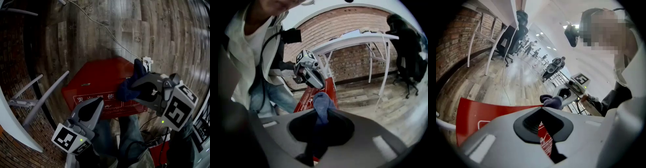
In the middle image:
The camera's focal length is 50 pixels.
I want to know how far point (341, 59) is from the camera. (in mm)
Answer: 813
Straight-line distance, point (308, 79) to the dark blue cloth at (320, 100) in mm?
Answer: 112
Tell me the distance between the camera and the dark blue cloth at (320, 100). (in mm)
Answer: 101
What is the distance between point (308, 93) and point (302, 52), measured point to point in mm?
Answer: 217
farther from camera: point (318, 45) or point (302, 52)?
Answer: point (318, 45)
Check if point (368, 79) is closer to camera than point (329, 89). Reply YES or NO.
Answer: NO.
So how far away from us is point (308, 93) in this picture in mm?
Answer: 284
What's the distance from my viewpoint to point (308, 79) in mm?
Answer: 185
